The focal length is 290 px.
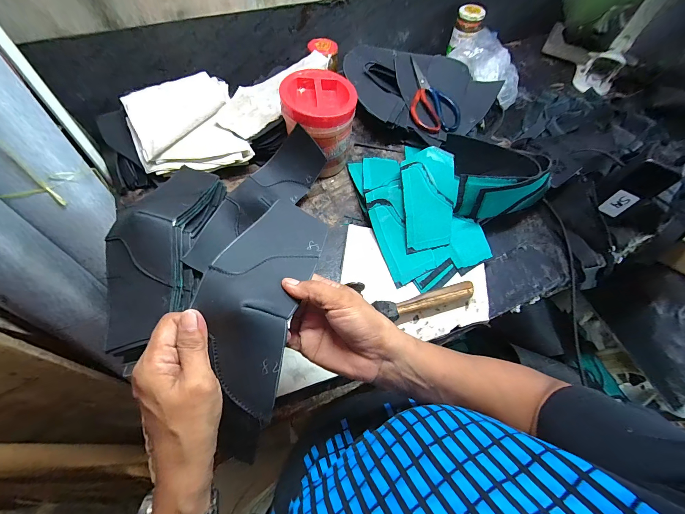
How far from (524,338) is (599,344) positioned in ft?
2.07

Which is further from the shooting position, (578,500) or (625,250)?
(625,250)

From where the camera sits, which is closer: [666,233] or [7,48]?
[7,48]

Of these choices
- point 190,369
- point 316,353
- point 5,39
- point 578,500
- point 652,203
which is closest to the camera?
point 578,500

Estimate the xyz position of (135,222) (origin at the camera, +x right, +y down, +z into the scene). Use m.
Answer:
(-0.263, -0.044, 0.367)

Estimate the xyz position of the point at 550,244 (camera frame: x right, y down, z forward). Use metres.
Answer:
(0.361, -0.021, 0.503)

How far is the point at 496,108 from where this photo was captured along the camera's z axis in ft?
2.06

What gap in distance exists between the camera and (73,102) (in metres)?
0.56

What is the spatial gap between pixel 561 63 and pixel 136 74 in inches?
39.04

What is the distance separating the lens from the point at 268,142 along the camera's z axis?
538 millimetres

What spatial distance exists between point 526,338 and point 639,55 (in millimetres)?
743

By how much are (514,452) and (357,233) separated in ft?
1.14

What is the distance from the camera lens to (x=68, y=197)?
43.4cm

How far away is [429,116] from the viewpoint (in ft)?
1.90

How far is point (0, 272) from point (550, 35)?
4.092ft

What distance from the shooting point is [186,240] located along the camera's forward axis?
404mm

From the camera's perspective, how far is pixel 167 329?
8.83 inches

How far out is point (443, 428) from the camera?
216 mm

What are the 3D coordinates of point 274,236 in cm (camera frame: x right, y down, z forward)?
(-7.3, -2.2, 30.9)

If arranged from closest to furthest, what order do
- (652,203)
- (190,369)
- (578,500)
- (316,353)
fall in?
(578,500), (190,369), (316,353), (652,203)

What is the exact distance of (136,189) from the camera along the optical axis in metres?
0.53

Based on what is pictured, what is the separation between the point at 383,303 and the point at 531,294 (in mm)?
258

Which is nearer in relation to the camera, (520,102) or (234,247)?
(234,247)
